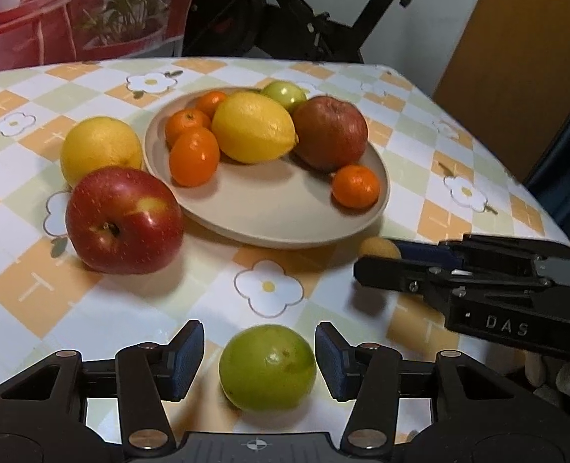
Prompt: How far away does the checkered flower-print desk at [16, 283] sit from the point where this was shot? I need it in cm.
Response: Estimated at 17.9 cm.

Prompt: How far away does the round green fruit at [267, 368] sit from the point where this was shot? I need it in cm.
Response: Estimated at 14.9 cm.

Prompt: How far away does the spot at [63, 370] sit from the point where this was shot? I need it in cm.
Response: Estimated at 7.8 cm.

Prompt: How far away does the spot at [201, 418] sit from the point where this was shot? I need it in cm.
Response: Estimated at 16.4 cm.

